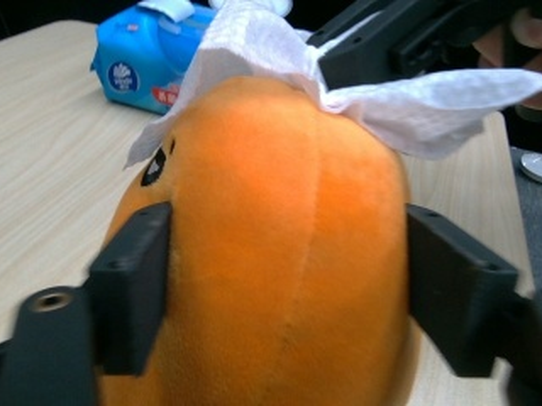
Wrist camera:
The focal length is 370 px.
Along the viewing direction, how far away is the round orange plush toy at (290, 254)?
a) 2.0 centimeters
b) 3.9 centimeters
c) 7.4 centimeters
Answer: c
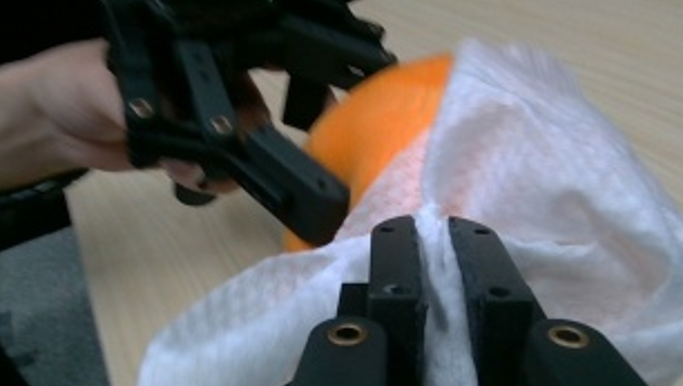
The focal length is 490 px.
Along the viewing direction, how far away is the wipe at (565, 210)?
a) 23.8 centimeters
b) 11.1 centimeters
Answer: b
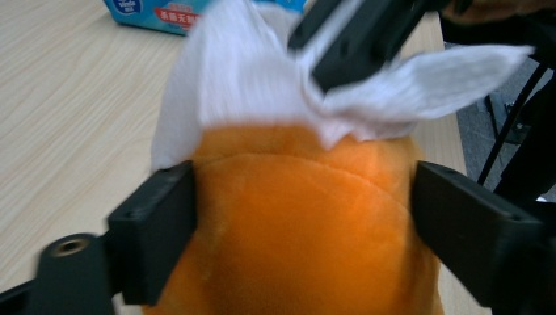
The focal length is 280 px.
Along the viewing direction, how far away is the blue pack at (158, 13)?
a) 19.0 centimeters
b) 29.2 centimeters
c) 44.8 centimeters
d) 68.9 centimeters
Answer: b
